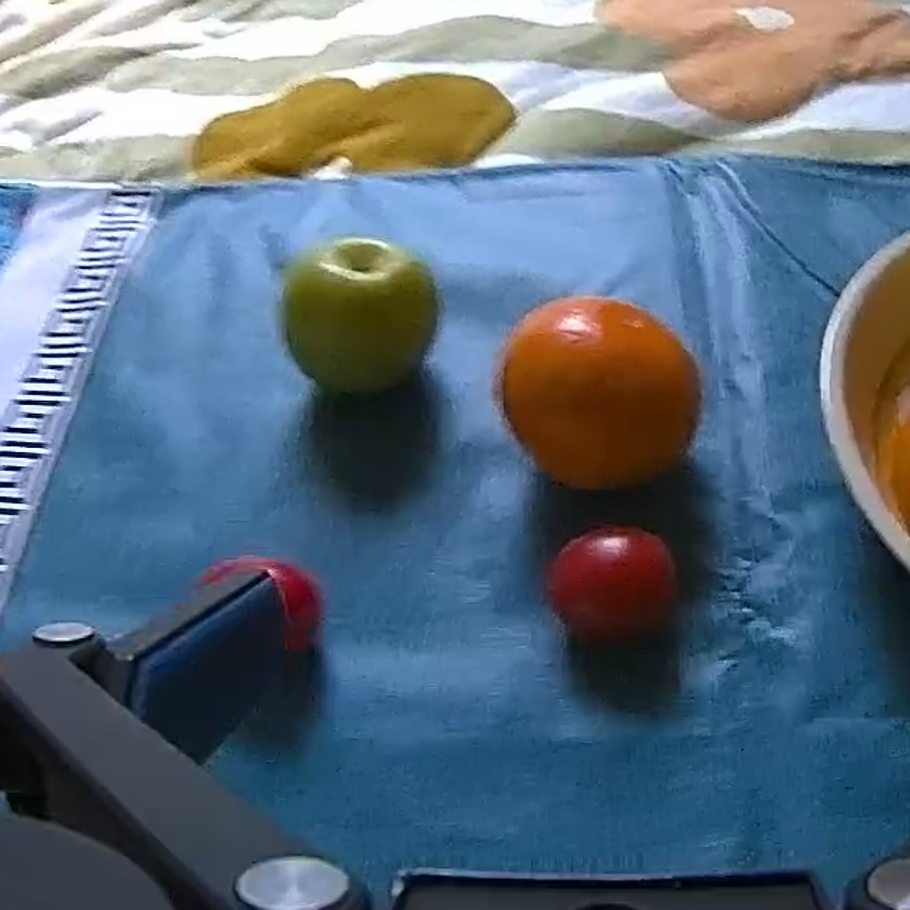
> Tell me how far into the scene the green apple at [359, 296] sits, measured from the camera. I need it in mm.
326 mm
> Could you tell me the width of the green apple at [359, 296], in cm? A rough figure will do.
5 cm
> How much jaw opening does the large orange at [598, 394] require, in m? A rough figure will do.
0.06 m
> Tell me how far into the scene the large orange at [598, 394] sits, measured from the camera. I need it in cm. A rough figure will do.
30 cm
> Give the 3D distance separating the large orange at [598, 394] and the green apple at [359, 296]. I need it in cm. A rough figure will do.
8 cm
